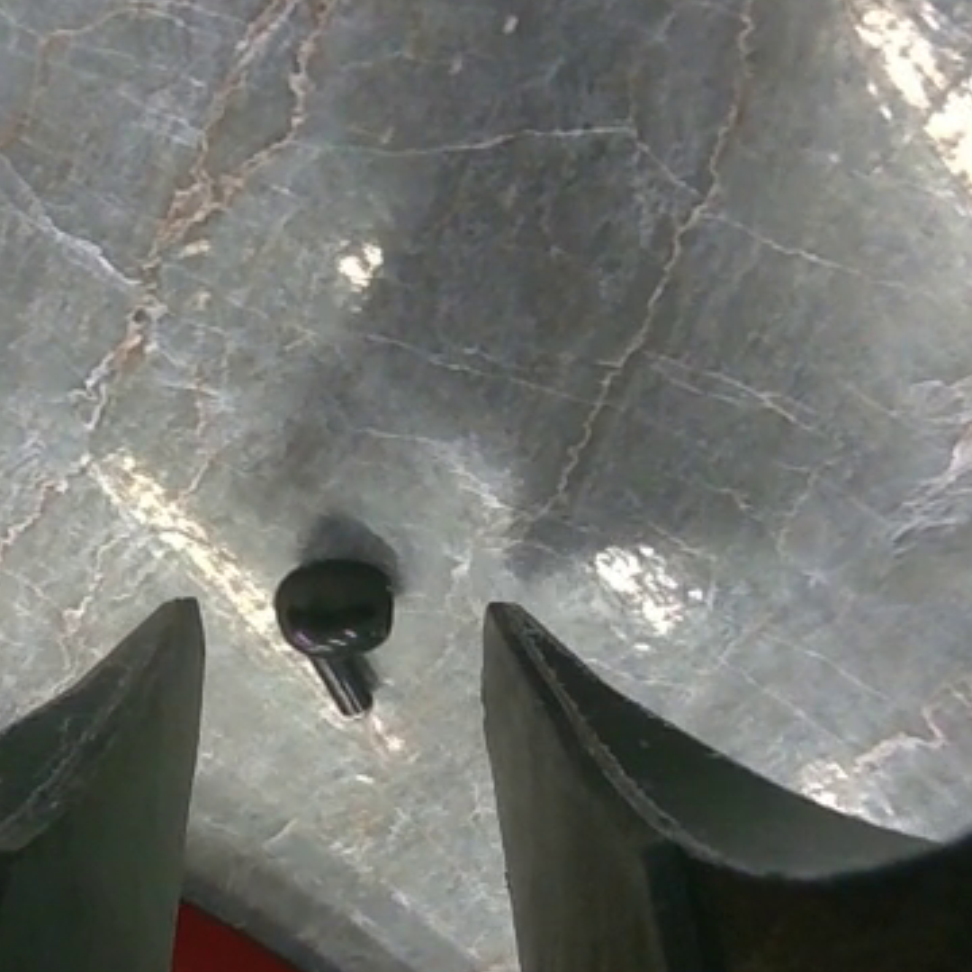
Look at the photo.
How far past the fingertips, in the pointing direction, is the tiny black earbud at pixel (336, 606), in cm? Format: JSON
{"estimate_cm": 0.8}
